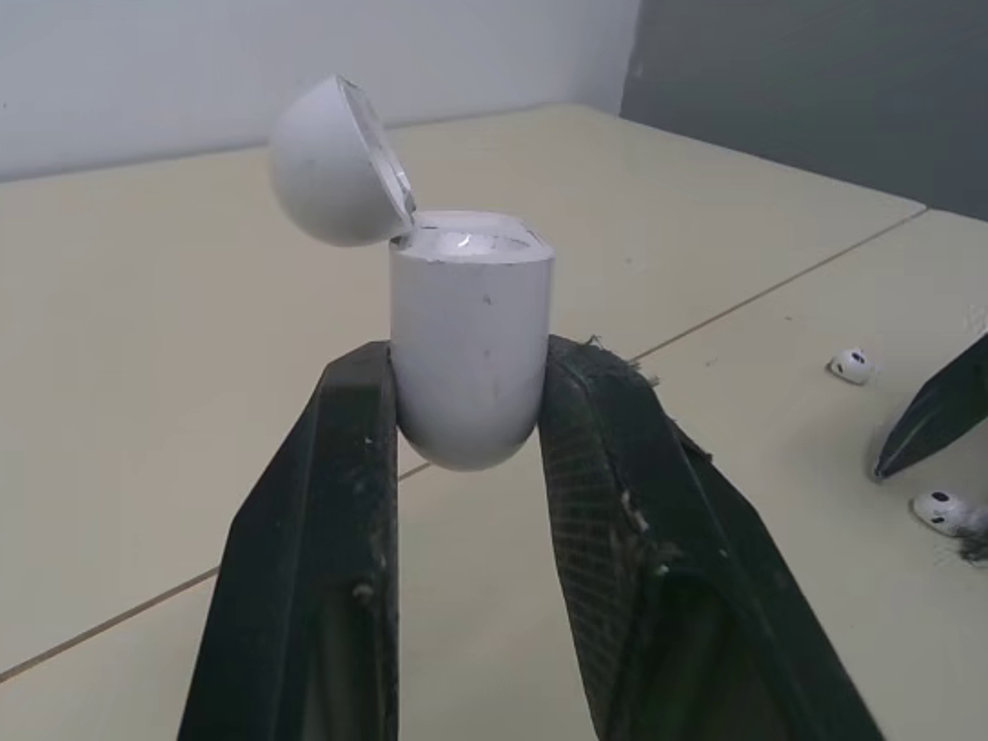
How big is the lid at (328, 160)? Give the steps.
Real size ~ 1.8 cm
Opposite edges: (299, 99), (368, 242)
Apparent size = sqrt((368 - 299)**2 + (242 - 99)**2) = 159 px
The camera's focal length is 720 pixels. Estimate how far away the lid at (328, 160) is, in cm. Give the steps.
Depth = focal length * real size / apparent size = 720 * 1.8 / 159 = 8.2 cm
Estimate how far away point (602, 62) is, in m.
0.853
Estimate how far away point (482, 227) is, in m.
0.085
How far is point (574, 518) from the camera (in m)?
0.074
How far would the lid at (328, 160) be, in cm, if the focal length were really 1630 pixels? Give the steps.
Depth = focal length * real size / apparent size = 1630 * 1.8 / 159 = 18.5 cm
